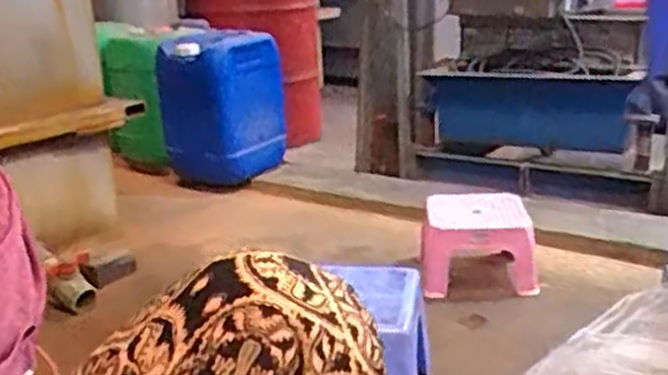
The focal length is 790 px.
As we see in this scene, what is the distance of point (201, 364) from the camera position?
304mm

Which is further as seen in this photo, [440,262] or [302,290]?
[440,262]

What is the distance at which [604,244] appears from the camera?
75.58 inches

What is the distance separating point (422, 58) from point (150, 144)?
3.032ft

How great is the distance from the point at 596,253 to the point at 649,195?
55.1cm

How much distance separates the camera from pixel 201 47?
7.555 feet

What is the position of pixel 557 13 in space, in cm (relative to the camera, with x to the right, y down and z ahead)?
(71.4, -55.5, 250.2)

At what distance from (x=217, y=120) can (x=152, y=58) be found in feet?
0.994

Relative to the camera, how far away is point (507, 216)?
1.718 m

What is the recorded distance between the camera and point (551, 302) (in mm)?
1657

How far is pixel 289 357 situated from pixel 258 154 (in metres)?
2.130

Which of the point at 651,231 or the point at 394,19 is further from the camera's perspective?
the point at 394,19

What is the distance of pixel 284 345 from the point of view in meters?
0.305

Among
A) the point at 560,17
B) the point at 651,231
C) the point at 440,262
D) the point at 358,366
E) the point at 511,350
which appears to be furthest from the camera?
the point at 560,17

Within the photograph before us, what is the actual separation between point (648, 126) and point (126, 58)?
1.595m

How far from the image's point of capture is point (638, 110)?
2266 millimetres

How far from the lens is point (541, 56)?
8.587 feet

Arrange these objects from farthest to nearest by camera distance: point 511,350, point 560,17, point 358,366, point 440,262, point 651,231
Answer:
point 560,17 > point 651,231 > point 440,262 > point 511,350 > point 358,366

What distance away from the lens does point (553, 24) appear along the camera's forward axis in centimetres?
251.9

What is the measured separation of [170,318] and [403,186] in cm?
199.8

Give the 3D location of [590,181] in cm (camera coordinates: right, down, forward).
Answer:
(83.1, -2.1, 252.0)

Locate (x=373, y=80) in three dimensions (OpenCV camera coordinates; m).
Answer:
(0.146, -0.394, 2.916)

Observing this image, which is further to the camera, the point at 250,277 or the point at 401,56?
the point at 401,56
